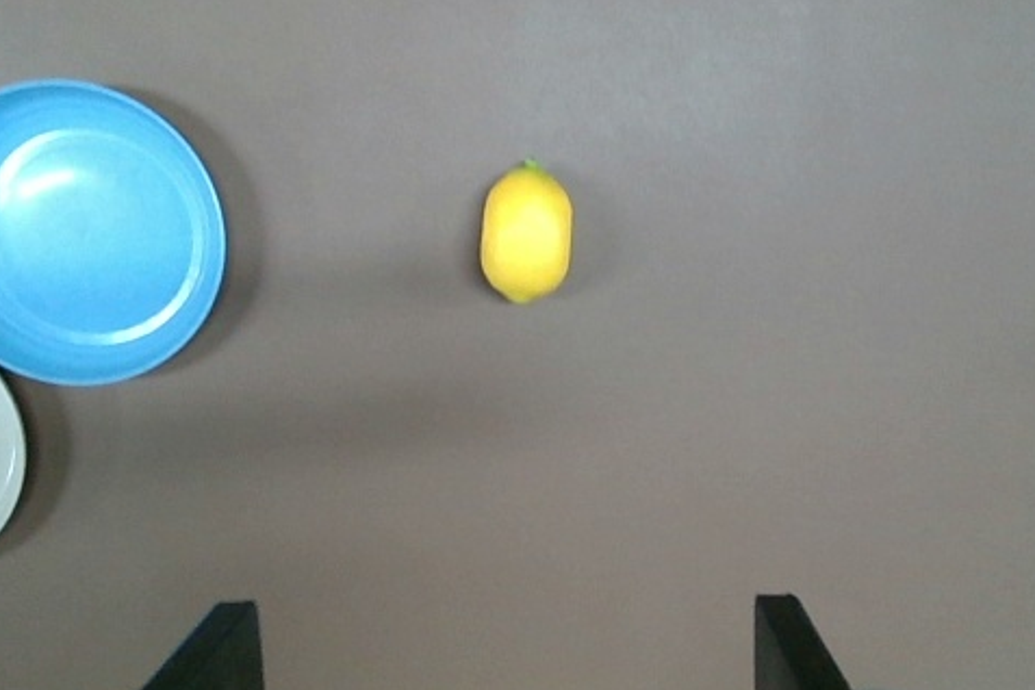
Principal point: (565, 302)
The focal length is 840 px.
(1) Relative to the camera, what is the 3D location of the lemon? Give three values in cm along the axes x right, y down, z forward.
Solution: [-2.2, -5.5, 52.0]
